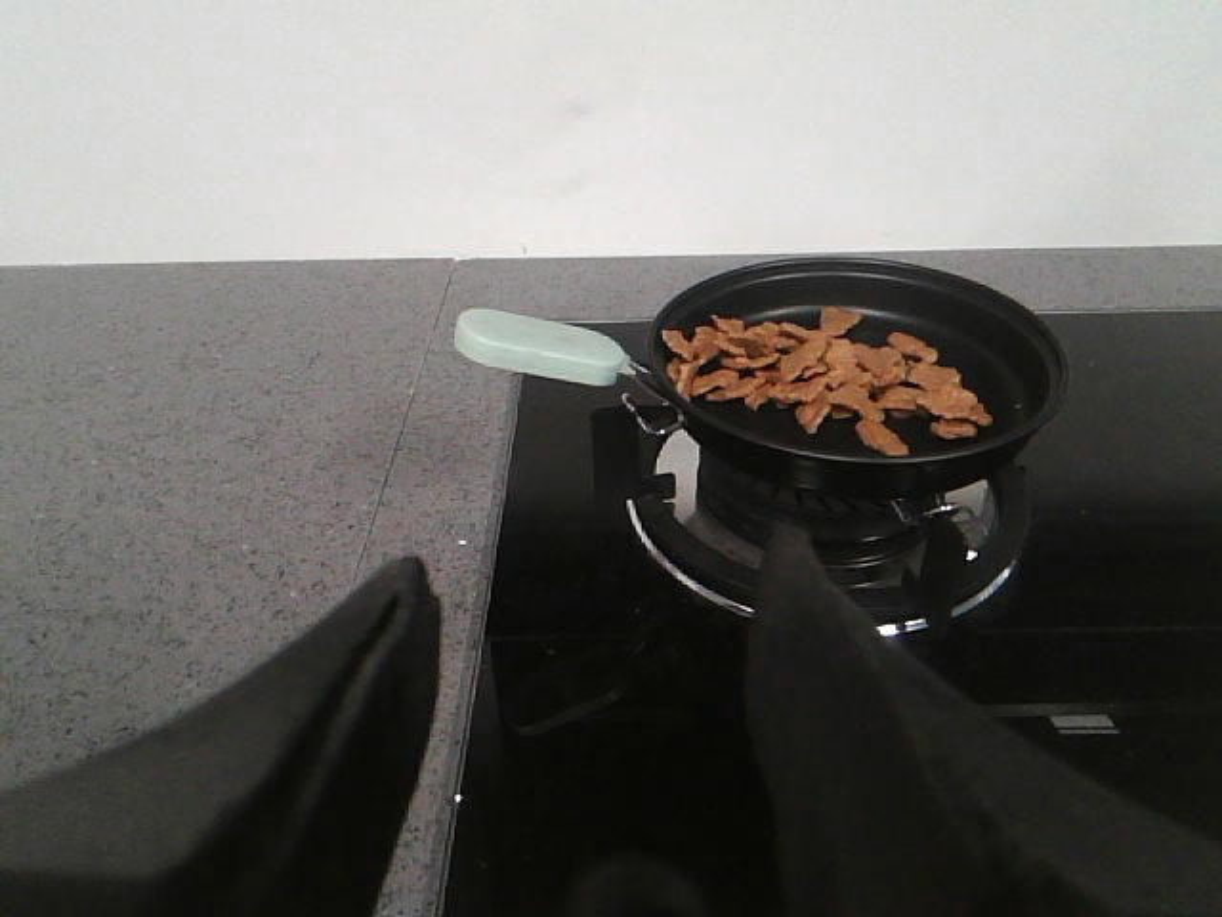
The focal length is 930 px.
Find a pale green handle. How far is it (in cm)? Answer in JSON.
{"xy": [499, 339], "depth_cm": 34.0}
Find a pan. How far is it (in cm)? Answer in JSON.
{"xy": [986, 335], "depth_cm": 42.3}
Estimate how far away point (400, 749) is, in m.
0.102
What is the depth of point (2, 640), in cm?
38.4
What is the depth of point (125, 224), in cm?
65.8
